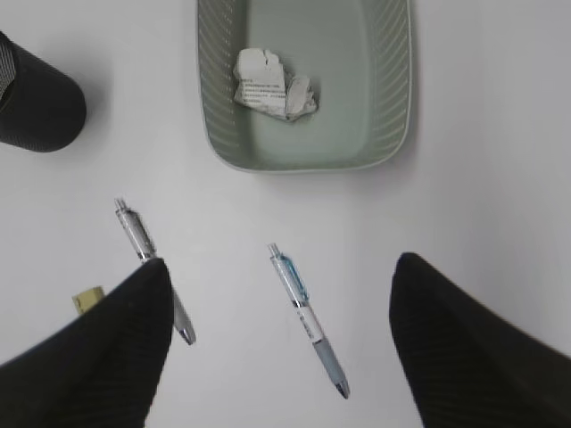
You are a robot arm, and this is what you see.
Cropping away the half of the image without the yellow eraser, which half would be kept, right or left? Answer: Left.
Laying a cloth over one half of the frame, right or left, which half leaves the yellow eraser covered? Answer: Left.
